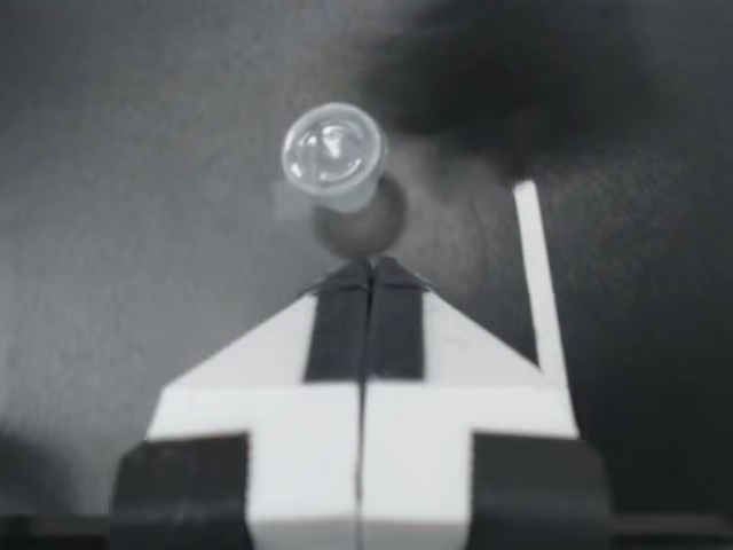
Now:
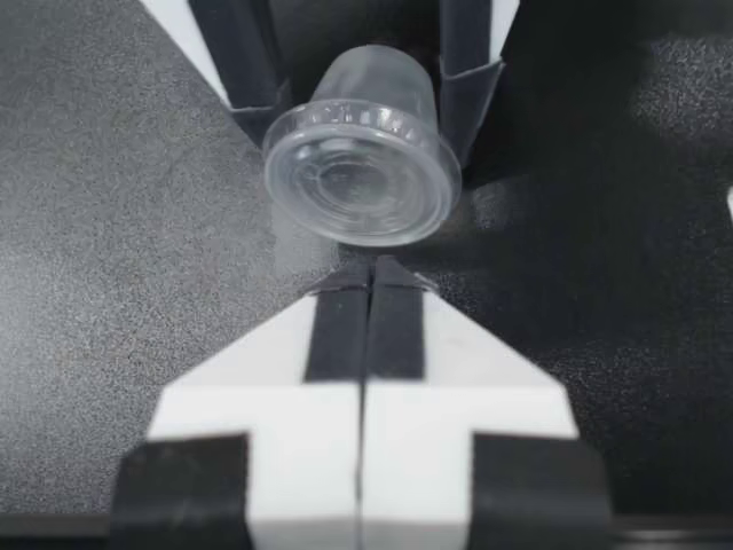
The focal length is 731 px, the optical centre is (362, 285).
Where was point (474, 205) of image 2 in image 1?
[386, 187]
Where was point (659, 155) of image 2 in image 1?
[482, 167]
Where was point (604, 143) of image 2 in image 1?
[456, 160]
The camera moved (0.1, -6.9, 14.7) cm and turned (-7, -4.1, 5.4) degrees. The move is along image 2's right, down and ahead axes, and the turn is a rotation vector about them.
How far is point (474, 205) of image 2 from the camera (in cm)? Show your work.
Match in image 1: (386, 187)
Lens distortion: small
With the camera's turn undone = (386, 187) rotated by (7, 4.1, -5.4) degrees = (426, 89)
Disparity in y = 89 − 205 = -116 px
Pixels from centre = 89 − 285 = -196 px
Depth = (focal length × move down − pixels from centre × move ahead) ÷ disparity = (731 × (-6.9) − (-196) × 14.7) ÷ (-116) = (-5043.9 − (-2881.2)) ÷ (-116) = -2162.7 ÷ (-116) = 18.6 cm
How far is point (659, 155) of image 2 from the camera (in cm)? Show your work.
Match in image 1: (482, 167)
Lens distortion: small
With the camera's turn undone = (482, 167) rotated by (7, 4.1, -5.4) degrees = (524, 57)
Disparity in x = 524 − 659 = -135 px
Pixels from centre = 524 − 362 = 162 px
Depth = (focal length × move right − pixels from centre × move ahead) ÷ disparity = (731 × 0.1 − 162 × 14.7) ÷ (-135) = (73.1 − 2381.4) ÷ (-135) = -2308.3 ÷ (-135) = 17.1 cm
